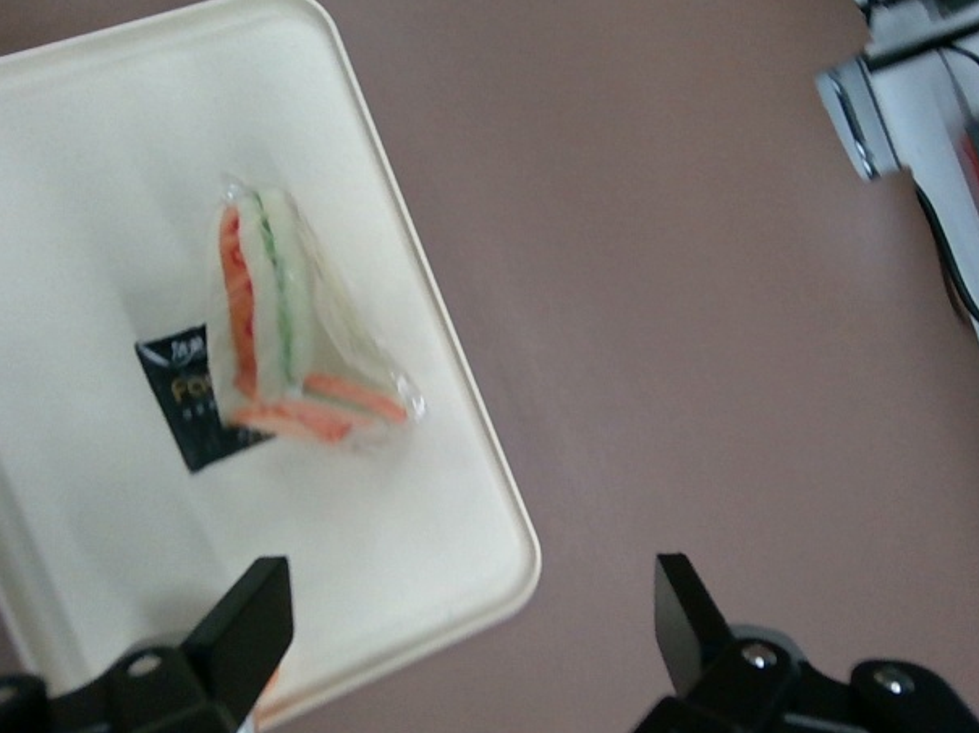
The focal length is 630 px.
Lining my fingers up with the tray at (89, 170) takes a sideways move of 22.3 cm to the left.
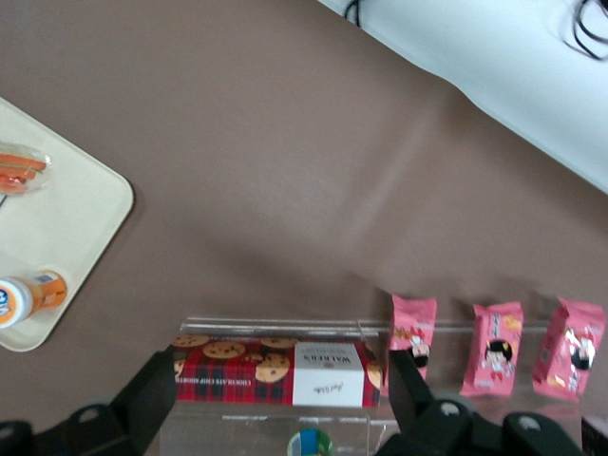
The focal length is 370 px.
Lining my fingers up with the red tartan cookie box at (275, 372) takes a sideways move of 2.6 cm to the left.
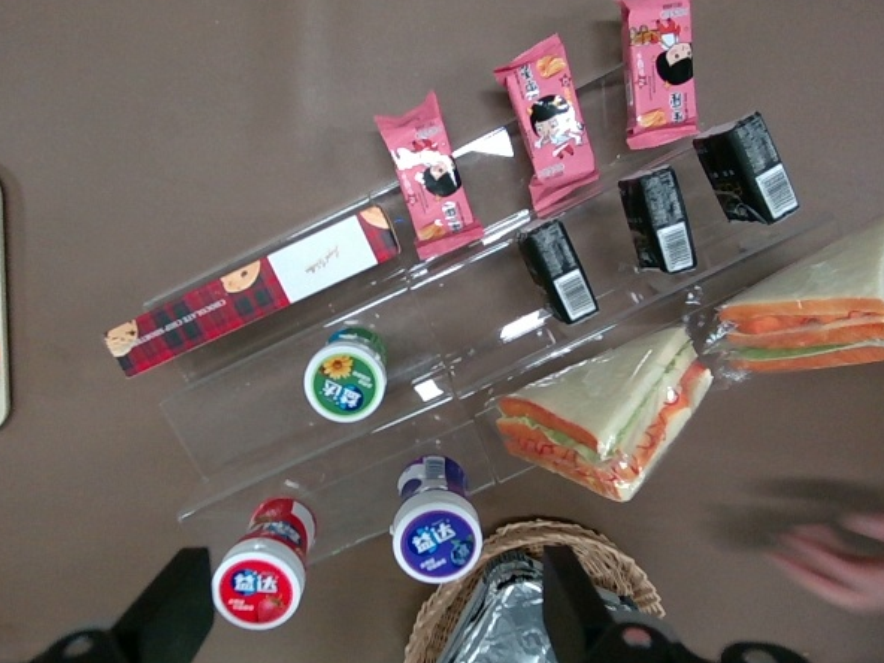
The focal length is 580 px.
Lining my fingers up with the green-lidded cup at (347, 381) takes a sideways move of 4.0 cm to the left.
